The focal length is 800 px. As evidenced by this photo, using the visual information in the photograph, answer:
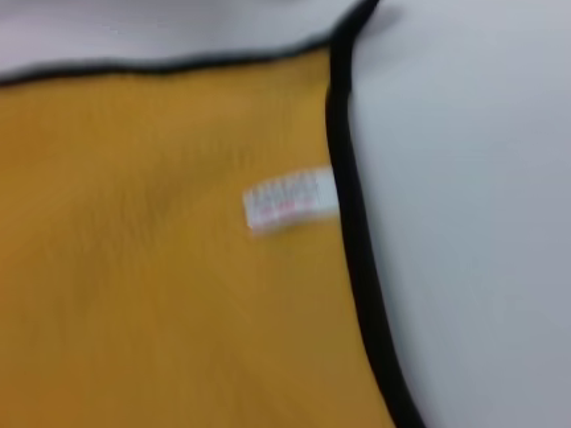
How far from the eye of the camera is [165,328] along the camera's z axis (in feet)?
0.88

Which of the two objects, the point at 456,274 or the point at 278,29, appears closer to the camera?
the point at 456,274

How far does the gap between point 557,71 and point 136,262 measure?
8.13 inches

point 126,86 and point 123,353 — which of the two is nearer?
point 123,353

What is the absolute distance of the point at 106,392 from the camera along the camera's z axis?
25.4 centimetres

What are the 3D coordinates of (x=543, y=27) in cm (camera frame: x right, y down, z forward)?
(12.2, -8.8, 37.7)

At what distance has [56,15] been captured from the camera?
0.37 meters

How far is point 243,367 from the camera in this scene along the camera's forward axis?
0.841ft

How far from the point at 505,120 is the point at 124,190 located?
16.1 centimetres

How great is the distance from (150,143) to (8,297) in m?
0.08

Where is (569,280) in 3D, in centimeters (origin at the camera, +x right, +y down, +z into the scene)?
(10.5, 2.5, 29.1)

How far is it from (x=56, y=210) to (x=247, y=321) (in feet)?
0.27

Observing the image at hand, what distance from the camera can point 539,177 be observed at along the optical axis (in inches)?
12.64

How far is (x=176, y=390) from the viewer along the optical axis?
254 millimetres

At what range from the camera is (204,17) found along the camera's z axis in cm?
37.6

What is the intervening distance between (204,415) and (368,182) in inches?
4.55

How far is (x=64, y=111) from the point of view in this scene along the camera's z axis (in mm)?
334

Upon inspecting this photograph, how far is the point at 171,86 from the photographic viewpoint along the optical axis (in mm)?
345

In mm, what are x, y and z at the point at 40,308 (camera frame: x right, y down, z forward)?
(-81, 32, 273)

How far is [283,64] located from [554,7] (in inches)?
5.44
